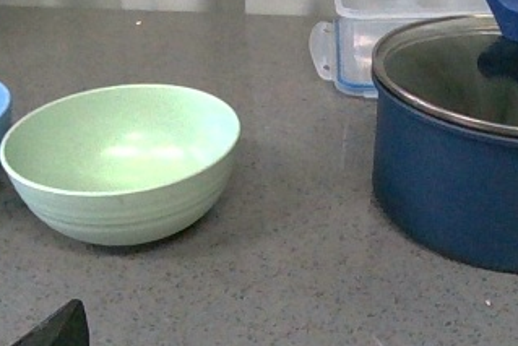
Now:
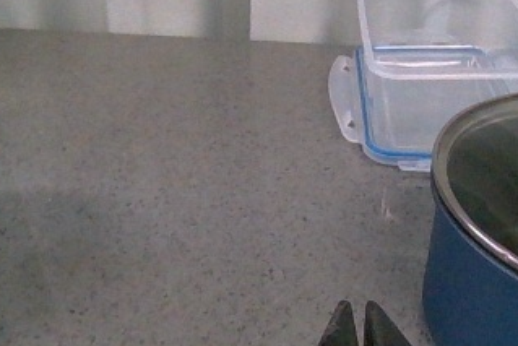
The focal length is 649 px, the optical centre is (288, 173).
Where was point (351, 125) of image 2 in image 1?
[326, 68]
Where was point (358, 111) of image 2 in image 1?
[332, 58]
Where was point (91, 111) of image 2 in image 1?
[107, 63]
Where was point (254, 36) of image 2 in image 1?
[248, 10]
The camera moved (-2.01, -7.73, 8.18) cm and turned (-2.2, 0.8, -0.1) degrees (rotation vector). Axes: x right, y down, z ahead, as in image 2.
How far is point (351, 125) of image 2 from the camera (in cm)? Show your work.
In image 1: (326, 68)
Lens distortion: small
Without the rotation = (326, 68) rotated by (2.2, -0.8, 0.1) degrees = (317, 42)
Shift in y = 42 - 125 = -83 px
Pixels from centre = 42 - 173 = -131 px
Depth = (focal length · move down - pixels from centre · move ahead) / shift = (649 · (-7.73) - (-131) · 8.18) / (-83) = (-5016.77 - (-1071.58)) / (-83) = -3945.19 / (-83) = 47.5 cm
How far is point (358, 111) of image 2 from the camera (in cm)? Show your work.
In image 1: (332, 58)
Lens distortion: small
Without the rotation = (332, 58) rotated by (2.2, -0.8, 0.1) degrees = (323, 32)
Shift in y = 32 - 111 = -79 px
Pixels from centre = 32 - 173 = -141 px
Depth = (focal length · move down - pixels from centre · move ahead) / shift = (649 · (-7.73) - (-141) · 8.18) / (-79) = (-5016.77 - (-1153.38)) / (-79) = -3863.39 / (-79) = 48.9 cm
